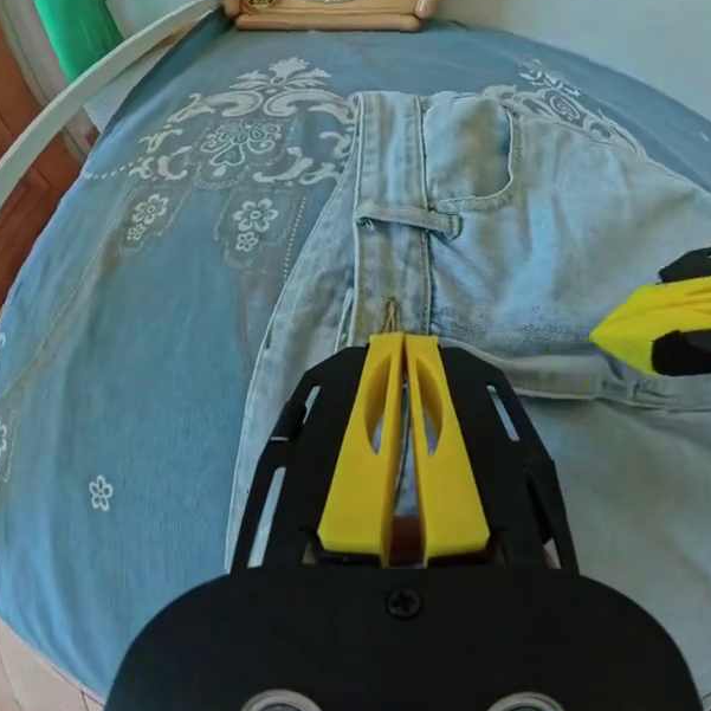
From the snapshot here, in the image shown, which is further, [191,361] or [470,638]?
[191,361]

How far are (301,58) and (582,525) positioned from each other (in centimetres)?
71.0

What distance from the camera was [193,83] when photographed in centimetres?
41.3

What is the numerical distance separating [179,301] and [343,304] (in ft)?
0.491

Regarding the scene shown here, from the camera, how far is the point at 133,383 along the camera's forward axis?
0.245m

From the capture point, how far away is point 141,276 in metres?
0.282

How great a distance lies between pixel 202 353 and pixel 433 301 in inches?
7.21

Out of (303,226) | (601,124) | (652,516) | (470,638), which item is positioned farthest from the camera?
(601,124)

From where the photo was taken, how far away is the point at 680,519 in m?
0.169

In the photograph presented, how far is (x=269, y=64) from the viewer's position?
0.419 meters

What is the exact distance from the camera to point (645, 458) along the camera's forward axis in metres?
0.192

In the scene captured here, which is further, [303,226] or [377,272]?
[303,226]

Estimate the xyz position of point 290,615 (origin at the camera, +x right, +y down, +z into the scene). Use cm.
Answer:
(-1.3, 4.5, 4.7)

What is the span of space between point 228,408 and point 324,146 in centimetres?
29.5

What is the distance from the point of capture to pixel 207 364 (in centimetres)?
24.9

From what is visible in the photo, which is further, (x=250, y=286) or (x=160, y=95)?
(x=160, y=95)

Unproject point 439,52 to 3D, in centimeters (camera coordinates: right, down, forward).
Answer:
(12.6, -52.8, 42.1)

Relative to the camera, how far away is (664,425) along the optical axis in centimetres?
19.8

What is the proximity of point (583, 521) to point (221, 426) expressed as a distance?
0.893ft

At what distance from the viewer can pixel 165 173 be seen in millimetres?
331

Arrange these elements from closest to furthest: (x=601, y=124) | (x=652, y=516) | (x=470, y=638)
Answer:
(x=470, y=638), (x=652, y=516), (x=601, y=124)

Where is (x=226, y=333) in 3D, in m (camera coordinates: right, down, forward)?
(-0.104, -0.018, 0.259)

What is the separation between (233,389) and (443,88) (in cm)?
48.1
